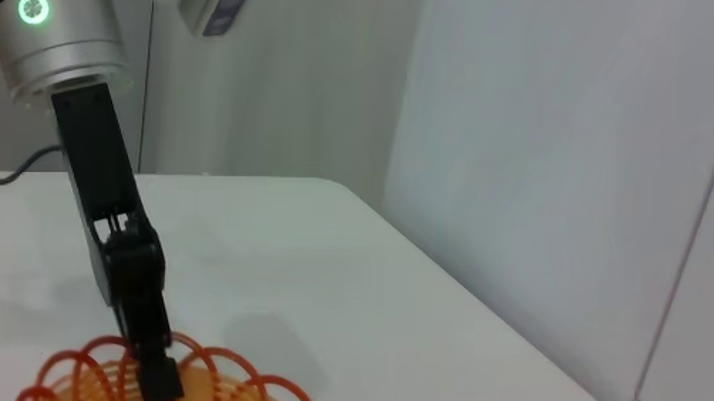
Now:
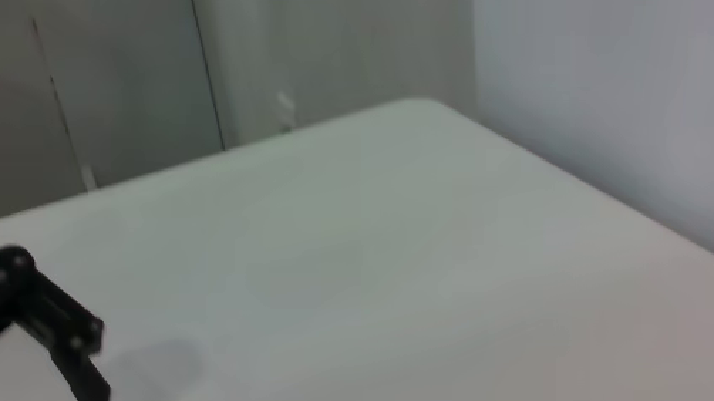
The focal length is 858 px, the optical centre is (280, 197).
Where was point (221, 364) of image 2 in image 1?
[94, 325]
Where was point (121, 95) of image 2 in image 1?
[48, 122]
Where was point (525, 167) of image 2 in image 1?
[398, 250]
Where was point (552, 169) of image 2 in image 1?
[420, 258]
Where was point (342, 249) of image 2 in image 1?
[226, 269]
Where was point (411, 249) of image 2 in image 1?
[286, 284]
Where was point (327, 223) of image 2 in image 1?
[219, 247]
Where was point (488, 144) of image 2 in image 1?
[373, 226]
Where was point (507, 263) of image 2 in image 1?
[363, 314]
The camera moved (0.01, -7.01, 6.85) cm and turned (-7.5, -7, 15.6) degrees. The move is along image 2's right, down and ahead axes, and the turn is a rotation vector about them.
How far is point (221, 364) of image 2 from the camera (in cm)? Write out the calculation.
Match in image 1: (94, 325)
Lens distortion: small
Corrected for the turn = (94, 325) rotated by (7.5, 7, -15.6) degrees = (227, 242)
Disparity in y = 242 − 364 = -122 px
Pixels from centre = 242 − 197 = 45 px
Depth = (focal length × move down − pixels from centre × move ahead) ÷ disparity = (858 × (-7.01) − 45 × 6.85) ÷ (-122) = (-6014.58 − 308.25) ÷ (-122) = -6322.83 ÷ (-122) = 51.8 cm
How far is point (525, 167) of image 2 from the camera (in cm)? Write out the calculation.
Match in image 1: (398, 250)
Lens distortion: small
Corrected for the turn = (398, 250) rotated by (7.5, 7, -15.6) degrees = (501, 89)
Disparity in y = 89 − 167 = -78 px
Pixels from centre = 89 − 197 = -108 px
Depth = (focal length × move down − pixels from centre × move ahead) ÷ disparity = (858 × (-7.01) − (-108) × 6.85) ÷ (-78) = (-6014.58 − (-739.8)) ÷ (-78) = -5274.78 ÷ (-78) = 67.6 cm
